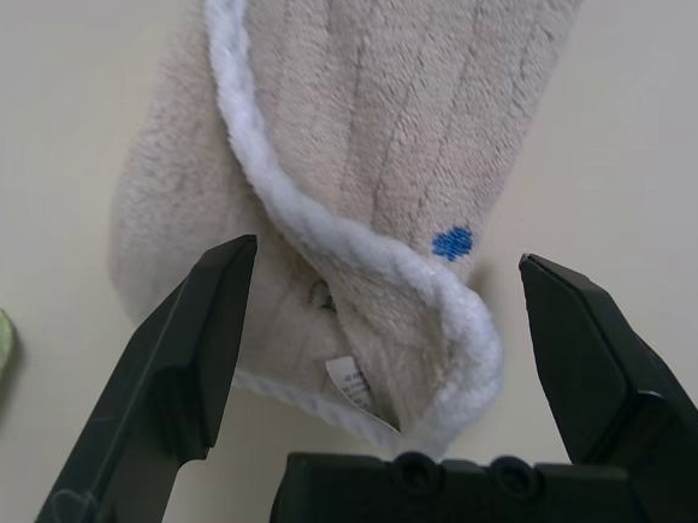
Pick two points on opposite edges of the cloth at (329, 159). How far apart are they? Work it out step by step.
True span ≈ 12.2 cm
Edges: (148, 118), (495, 198)
Span in the image = √((495 - 148)² + (198 - 118)²) = 356 px
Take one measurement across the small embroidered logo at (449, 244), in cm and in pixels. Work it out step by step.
True span ≈ 1.3 cm
Edges: (433, 252), (471, 236)
Span in the image = √((471 - 433)² + (252 - 236)²) = 41 px
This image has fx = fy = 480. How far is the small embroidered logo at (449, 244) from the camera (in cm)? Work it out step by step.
Depth = focal length × true span / span in the image = 480 × 1.3 / 41 = 15.2 cm
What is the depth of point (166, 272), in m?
0.178
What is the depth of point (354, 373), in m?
0.170
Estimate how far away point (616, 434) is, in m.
0.084
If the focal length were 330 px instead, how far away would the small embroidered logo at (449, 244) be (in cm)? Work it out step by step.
Depth = focal length × true span / span in the image = 330 × 1.3 / 41 = 10.5 cm
